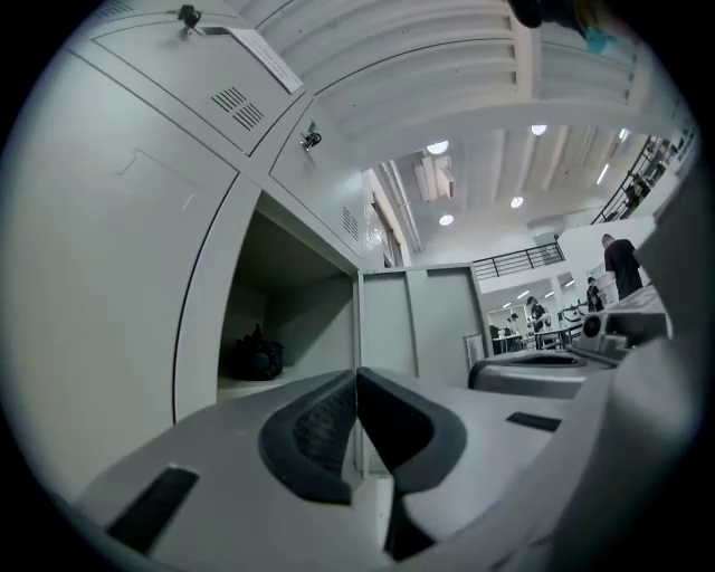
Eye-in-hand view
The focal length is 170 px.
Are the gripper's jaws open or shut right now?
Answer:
Closed, or very nearly so
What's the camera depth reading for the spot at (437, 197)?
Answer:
448.2 cm.
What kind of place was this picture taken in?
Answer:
It's a bright indoor space with white walls, a high ceiling and a bank of pale metal lockers.
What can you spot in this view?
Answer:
Lockers, a dark object in a compartment, gripper jaws, people, railings, ceiling lights
